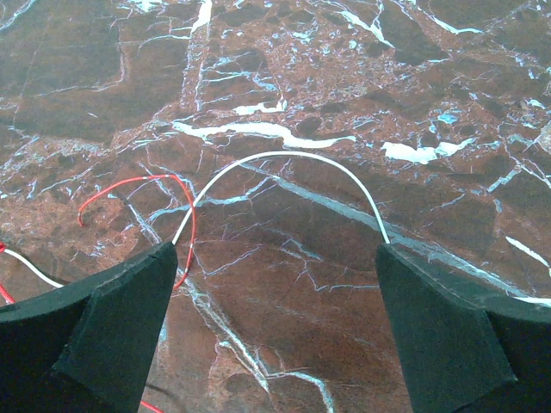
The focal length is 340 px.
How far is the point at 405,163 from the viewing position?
0.208m

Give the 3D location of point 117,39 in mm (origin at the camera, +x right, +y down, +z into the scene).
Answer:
(-134, -142, 279)

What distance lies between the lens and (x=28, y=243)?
0.701 feet

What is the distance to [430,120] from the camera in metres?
0.218

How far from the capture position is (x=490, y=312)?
72 millimetres

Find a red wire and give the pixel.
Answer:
(194,222)

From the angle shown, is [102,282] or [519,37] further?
[519,37]

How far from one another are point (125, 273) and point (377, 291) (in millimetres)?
128

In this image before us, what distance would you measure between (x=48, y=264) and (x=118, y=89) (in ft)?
0.450

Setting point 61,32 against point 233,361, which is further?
point 61,32

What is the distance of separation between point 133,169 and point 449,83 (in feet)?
0.730

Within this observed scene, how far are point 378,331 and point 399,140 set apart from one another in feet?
0.385

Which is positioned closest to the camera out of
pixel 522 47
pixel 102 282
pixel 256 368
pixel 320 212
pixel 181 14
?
pixel 102 282

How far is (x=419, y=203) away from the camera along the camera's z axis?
197 millimetres

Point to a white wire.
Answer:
(288, 154)

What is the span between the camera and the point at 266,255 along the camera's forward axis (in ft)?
0.638

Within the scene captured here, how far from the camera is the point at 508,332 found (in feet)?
0.214

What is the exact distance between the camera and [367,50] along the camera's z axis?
247mm

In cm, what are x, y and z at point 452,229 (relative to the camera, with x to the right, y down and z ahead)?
(9.8, 1.1, 18.9)
